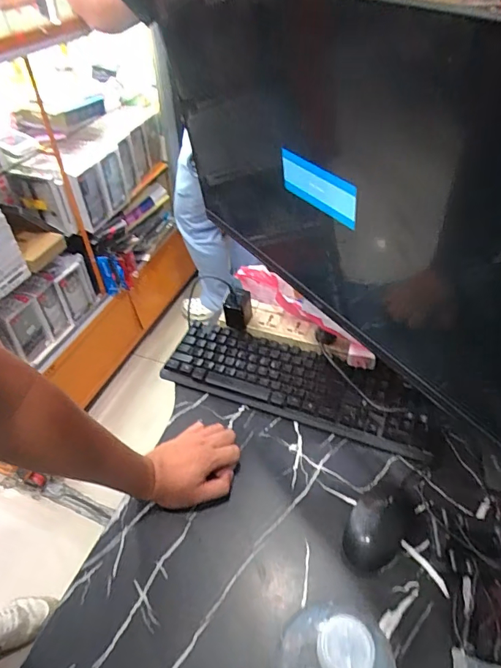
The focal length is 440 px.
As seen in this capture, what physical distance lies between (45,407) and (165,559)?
26.4 cm

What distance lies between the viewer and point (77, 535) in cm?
133.0

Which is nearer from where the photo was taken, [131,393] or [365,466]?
[365,466]

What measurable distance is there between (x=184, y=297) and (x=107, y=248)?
2.021ft

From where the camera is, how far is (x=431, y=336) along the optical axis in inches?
26.82

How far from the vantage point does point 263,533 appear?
0.544 metres

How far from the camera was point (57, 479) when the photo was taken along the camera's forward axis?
1425 millimetres

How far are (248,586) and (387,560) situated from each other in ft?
0.538

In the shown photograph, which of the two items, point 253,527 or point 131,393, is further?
point 131,393

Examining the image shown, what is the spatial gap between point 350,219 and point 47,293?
1219 mm

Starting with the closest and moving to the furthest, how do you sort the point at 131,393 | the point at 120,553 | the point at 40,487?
1. the point at 120,553
2. the point at 40,487
3. the point at 131,393

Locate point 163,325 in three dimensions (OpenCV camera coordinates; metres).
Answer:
(-0.402, -0.041, 2.043)

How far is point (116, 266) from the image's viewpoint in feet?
5.067

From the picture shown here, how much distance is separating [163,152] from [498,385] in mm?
1619

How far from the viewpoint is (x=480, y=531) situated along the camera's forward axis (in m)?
0.523

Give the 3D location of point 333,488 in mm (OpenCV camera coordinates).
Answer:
(110, 205, 587)

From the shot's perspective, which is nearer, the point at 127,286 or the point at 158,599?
the point at 158,599

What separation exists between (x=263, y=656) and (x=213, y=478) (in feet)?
0.646

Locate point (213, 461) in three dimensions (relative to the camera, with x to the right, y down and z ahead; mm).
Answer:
(-47, 162, 563)

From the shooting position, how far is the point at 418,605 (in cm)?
48.9

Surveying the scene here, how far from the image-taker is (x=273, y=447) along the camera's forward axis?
63.2cm

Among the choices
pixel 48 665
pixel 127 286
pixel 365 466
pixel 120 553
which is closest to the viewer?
pixel 48 665

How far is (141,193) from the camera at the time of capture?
165.4cm
